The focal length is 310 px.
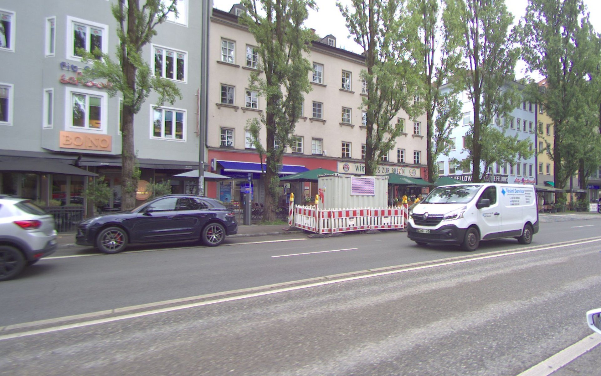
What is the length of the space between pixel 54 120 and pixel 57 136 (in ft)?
2.64

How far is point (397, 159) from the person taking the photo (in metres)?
31.0

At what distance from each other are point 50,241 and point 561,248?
11938 mm

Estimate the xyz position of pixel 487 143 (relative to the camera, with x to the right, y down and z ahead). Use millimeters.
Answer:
(15853, -3899, 26411)

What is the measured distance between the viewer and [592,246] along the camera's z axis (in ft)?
27.9

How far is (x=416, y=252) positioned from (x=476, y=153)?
908 inches

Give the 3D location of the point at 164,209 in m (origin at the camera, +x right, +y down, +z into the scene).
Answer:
(-4.78, 0.63, 10.63)

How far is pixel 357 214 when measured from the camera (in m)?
13.6

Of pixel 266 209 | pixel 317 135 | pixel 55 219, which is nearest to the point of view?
pixel 55 219

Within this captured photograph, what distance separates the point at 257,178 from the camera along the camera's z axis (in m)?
23.4

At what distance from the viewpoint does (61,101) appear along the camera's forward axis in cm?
1671

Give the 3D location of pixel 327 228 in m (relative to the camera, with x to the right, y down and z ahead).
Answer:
(1.03, 1.50, 12.67)

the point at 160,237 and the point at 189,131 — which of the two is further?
the point at 189,131

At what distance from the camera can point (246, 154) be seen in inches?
901

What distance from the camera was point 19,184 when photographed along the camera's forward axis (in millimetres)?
16523

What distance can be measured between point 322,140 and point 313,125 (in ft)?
4.75

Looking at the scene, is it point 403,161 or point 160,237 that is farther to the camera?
point 403,161

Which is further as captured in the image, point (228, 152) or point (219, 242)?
point (228, 152)

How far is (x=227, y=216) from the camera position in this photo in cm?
1024

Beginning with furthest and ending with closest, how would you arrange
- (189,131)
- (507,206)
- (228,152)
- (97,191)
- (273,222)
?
(228,152) → (189,131) → (273,222) → (97,191) → (507,206)

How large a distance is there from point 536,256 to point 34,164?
16231mm

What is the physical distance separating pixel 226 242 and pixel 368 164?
42.5 feet

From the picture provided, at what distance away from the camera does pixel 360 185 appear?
14.0 metres
